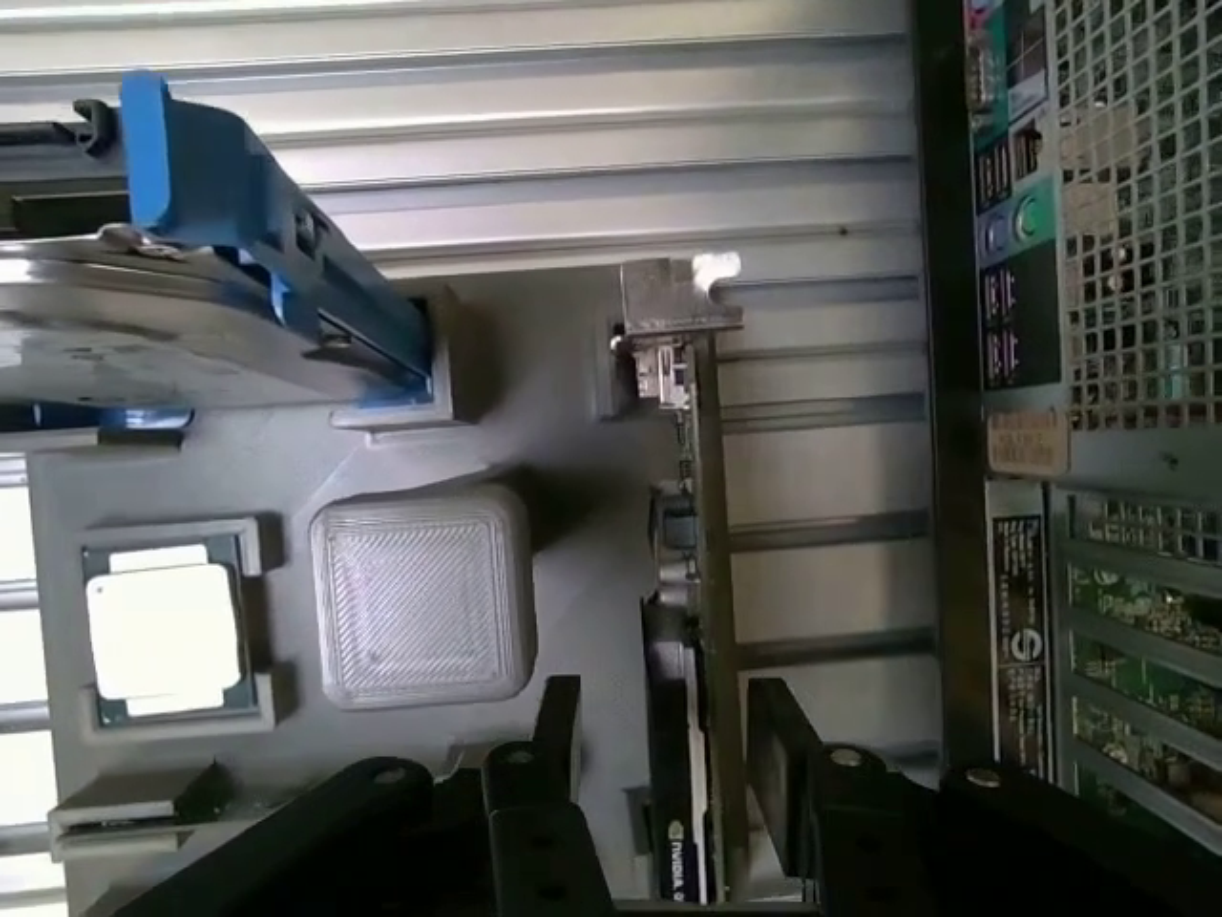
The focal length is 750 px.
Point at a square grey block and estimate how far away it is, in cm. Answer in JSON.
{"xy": [419, 597], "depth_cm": 10.0}
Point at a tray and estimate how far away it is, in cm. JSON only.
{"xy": [573, 459], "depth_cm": 24.3}
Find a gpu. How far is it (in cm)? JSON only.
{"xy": [699, 572], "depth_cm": 16.3}
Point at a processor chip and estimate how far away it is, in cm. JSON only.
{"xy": [163, 629], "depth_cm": 22.3}
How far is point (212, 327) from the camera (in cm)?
12.1
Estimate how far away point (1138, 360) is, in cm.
16.5
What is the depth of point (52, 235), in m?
0.086
